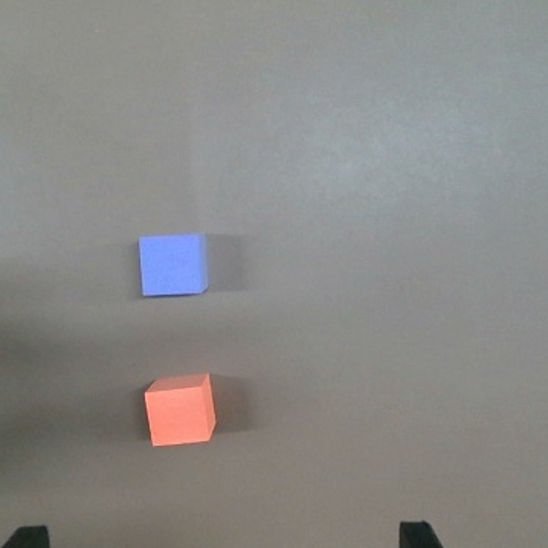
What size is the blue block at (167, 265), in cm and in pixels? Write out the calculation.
True size ≈ 6.7 cm
Edge pixels: (140, 267), (206, 263)
Size in the image = √((206 − 140)² + (267 − 263)²) = 66 px
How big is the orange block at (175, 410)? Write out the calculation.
True size ≈ 7.1 cm
Edge pixels: (146, 414), (213, 406)
Size in the image = √((213 − 146)² + (414 − 406)²) = 67 px
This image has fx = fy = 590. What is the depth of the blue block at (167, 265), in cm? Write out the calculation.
Depth = focal length × true size ÷ size in the image = 590 × 6.7 ÷ 66 = 59.9 cm
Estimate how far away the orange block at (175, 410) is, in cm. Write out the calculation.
Depth = focal length × true size ÷ size in the image = 590 × 7.1 ÷ 67 = 62.5 cm
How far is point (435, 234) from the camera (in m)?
0.646
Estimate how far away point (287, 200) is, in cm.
64.5
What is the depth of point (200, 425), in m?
0.630
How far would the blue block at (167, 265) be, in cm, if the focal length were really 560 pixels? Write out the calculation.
Depth = focal length × true size ÷ size in the image = 560 × 6.7 ÷ 66 = 56.8 cm
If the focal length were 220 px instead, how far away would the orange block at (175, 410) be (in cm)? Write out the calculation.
Depth = focal length × true size ÷ size in the image = 220 × 7.1 ÷ 67 = 23.3 cm
